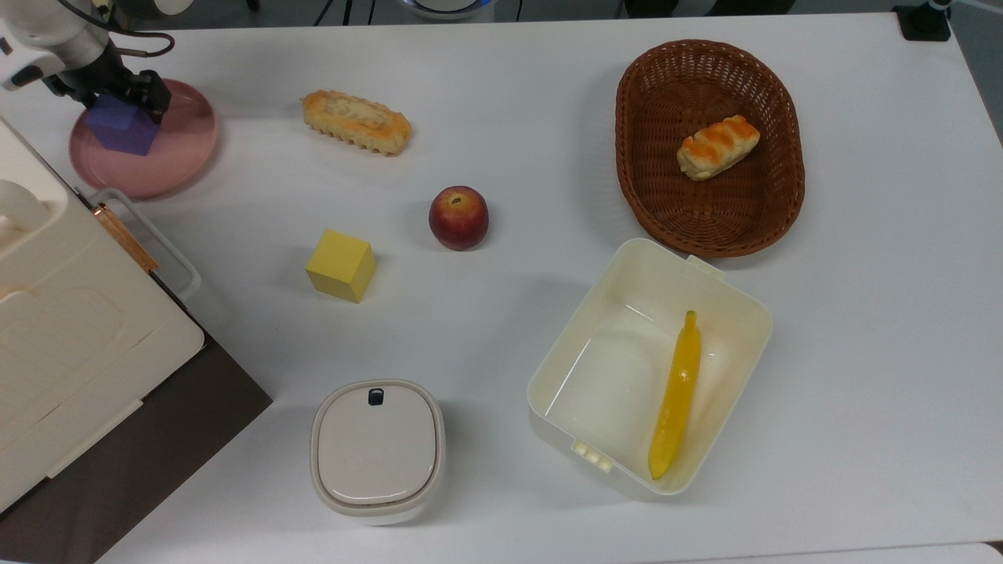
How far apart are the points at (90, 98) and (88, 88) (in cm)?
12.0
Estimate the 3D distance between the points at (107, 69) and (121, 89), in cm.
5.4
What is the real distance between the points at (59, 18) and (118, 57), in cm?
12.4
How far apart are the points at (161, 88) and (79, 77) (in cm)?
10.0
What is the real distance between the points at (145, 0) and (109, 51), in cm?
16.1
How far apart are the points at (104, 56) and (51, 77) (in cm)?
11.3
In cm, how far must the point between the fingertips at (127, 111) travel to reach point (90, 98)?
4.5
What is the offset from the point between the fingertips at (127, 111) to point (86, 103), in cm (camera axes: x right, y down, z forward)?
-3.8, -0.4, -3.1
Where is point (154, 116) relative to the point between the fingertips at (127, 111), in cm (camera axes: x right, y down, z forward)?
4.7, 1.1, -1.8
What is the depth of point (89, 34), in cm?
75.9
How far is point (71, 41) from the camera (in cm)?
74.3
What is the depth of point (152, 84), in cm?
86.8
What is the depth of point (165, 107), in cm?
90.7
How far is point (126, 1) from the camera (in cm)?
69.0
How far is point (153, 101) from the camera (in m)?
0.89
